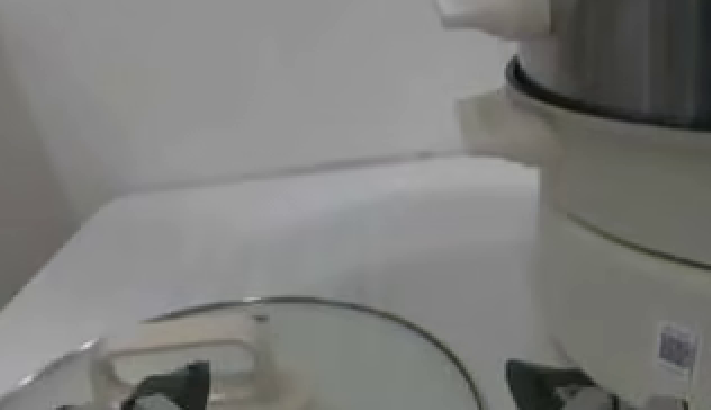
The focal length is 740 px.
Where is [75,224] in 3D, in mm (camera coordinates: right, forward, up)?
(-297, 767, -20)

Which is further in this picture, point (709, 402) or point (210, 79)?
point (210, 79)

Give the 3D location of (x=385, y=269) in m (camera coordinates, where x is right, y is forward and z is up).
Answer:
(0.021, 0.525, -0.045)

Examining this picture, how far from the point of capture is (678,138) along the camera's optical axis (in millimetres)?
271

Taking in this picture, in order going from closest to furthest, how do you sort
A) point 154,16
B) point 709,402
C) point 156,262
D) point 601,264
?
point 709,402 < point 601,264 < point 156,262 < point 154,16

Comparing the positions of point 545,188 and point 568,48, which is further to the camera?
point 545,188

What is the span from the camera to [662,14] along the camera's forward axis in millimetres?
266

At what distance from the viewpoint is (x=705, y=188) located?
27.6 centimetres

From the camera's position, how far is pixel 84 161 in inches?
29.29

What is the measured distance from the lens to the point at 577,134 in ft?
1.04

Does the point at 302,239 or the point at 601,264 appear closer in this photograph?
the point at 601,264

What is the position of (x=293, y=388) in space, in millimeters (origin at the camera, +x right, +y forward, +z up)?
(-30, 348, -86)

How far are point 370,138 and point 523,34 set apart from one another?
0.41 m

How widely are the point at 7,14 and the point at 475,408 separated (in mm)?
589

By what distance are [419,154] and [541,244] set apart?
0.35 m

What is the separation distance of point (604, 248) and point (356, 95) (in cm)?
42.1

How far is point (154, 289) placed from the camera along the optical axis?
0.54 meters

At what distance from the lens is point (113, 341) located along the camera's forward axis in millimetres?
346

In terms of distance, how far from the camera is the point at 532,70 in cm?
34.9

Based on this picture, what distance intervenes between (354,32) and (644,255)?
0.44 m

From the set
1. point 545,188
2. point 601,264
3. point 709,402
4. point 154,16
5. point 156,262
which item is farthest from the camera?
point 154,16

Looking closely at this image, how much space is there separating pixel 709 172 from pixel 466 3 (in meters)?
0.12

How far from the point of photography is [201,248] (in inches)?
23.54
